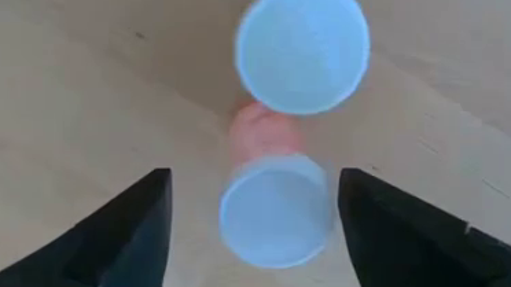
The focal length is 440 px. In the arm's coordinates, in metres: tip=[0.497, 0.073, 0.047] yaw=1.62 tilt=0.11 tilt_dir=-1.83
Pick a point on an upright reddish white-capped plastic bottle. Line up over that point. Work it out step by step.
Upright reddish white-capped plastic bottle: at (275, 210)
Spot straight below the gripper: (259, 185)
Offset right in the image ≈ 0.004 m
Offset up in the image ≈ 0.002 m
Image right, in the arm's axes = (cos(yaw), sin(yaw)) = (cos(1.62), sin(1.62)) = (-0.049, 0.999)
Image up, in the arm's axes = (-sin(yaw), cos(yaw)) = (-0.999, -0.049)
Move = offset right × image right + offset up × image up = 0.004 × (-0.049, 0.999) + 0.002 × (-0.999, -0.049) = (-0.002, 0.004) m
Target = tip + move = (0.497, 0.073) + (-0.002, 0.004) = (0.495, 0.077) m
Length of the move = √((-0.002)² + 0.004²) = 0.004 m
Lined up already (within 0.02 m)? 0.004 < 0.02, so yes
